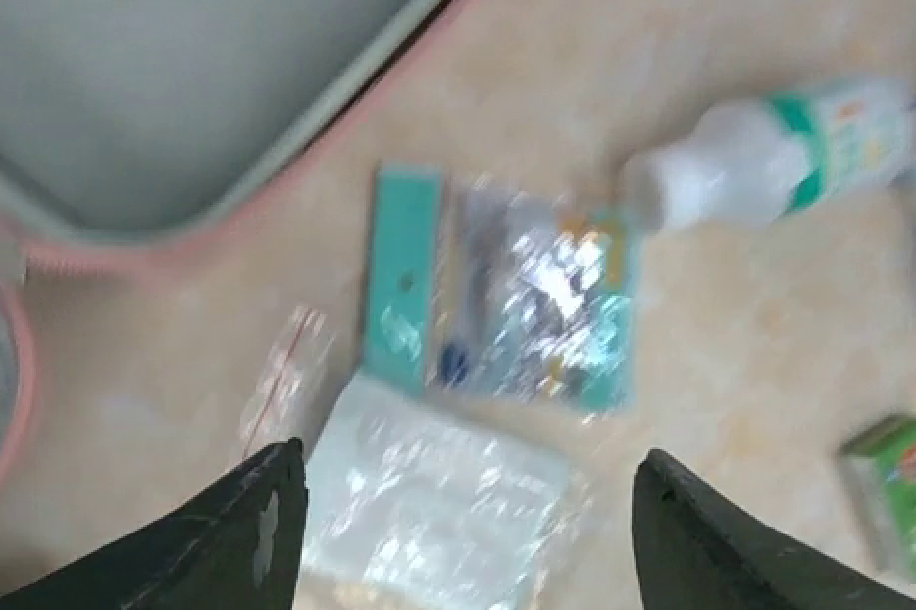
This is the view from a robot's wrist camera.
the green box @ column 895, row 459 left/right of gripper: right
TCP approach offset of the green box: 10.6 centimetres
